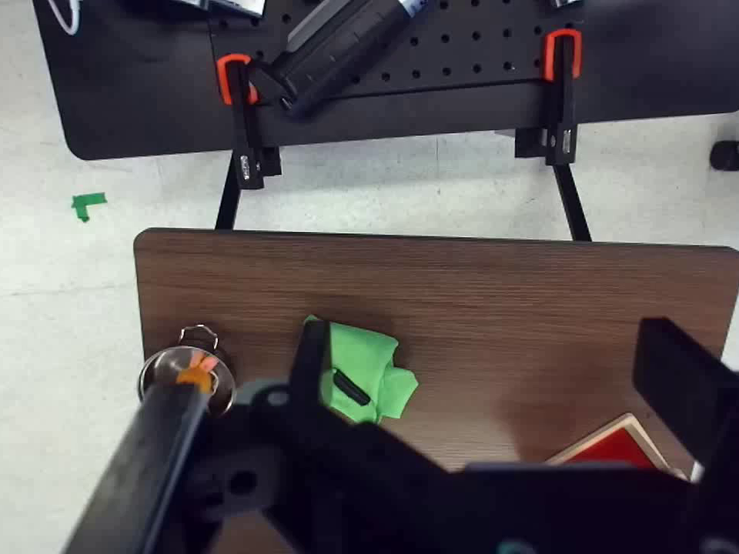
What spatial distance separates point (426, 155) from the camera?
1.203 meters

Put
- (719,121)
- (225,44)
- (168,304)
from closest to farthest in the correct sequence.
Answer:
(225,44), (168,304), (719,121)

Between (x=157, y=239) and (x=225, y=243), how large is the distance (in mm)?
66

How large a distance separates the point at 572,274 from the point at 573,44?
8.62 inches

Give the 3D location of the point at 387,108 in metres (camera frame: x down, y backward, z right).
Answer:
(-0.162, -0.541, 0.018)

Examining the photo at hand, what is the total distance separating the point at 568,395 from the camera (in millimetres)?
612

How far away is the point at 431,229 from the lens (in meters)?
1.255

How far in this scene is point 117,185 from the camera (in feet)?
4.019

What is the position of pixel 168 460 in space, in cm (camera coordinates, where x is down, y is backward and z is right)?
(2.9, -9.2, -3.2)

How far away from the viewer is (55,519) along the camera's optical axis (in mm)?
1543

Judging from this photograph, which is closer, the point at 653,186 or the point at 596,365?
the point at 596,365

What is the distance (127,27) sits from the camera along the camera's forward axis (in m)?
0.522

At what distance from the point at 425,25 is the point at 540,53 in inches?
4.35

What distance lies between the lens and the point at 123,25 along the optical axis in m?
0.521

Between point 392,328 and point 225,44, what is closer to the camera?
point 225,44

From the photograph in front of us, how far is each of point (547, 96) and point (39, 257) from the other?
117.6 centimetres

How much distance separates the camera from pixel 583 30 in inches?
20.19

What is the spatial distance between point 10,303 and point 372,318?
110.2 centimetres

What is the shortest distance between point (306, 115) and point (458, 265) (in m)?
0.209

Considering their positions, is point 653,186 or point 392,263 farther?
point 653,186

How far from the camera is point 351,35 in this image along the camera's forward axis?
1.631ft

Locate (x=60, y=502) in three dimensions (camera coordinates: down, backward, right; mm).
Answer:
(594, -1523, -812)

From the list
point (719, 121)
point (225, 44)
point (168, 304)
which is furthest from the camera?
point (719, 121)
